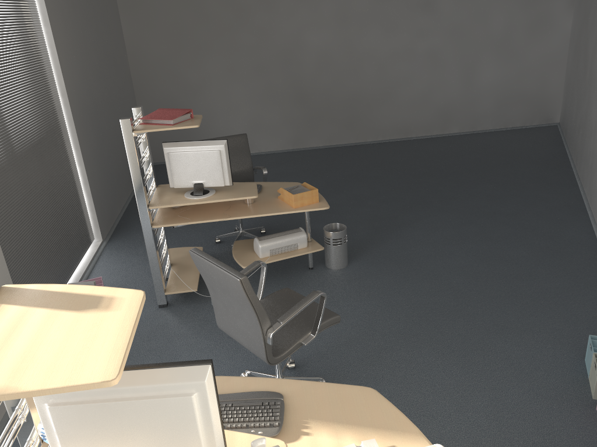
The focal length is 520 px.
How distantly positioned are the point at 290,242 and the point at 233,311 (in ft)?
5.34

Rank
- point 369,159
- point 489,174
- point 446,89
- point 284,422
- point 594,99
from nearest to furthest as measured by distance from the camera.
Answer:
point 284,422
point 594,99
point 489,174
point 369,159
point 446,89

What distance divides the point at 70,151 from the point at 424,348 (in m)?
3.79

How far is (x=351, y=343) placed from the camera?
3.64 metres

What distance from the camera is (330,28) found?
792 cm

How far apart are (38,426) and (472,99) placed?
8297 mm

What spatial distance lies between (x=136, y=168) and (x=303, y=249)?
1.53m

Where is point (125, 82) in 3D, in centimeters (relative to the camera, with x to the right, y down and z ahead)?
(-248, -201, 739)

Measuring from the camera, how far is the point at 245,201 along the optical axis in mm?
4283

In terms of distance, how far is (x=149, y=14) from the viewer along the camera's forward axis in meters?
7.56

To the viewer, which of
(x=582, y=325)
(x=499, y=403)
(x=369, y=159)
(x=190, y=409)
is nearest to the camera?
(x=190, y=409)

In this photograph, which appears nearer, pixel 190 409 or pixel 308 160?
pixel 190 409

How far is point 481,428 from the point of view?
112 inches

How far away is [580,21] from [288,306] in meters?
6.74

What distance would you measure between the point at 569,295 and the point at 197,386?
3497mm

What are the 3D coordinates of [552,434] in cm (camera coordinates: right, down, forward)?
(137, 113, 278)

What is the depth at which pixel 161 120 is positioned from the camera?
12.6 feet

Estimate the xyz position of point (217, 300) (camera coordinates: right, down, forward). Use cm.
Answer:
(-46, 43, 291)

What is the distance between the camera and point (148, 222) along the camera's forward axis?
3.97 metres

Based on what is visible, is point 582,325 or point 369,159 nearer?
point 582,325

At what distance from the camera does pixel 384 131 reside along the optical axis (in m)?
8.63

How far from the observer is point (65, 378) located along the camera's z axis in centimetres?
118

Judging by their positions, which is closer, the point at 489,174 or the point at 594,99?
the point at 594,99
